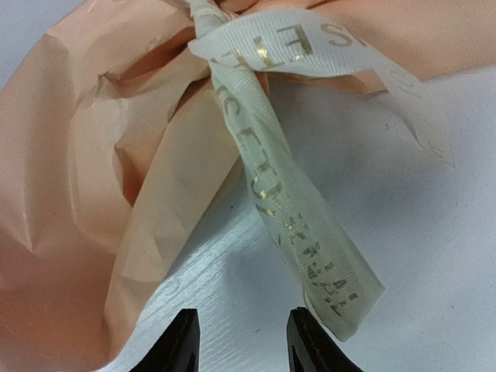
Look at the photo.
the cream printed fabric ribbon horizontal offset from tool tip (mm; count right as positive): 9
the tan paper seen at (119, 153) horizontal offset from tool tip (mm; use signs: + is right): -41
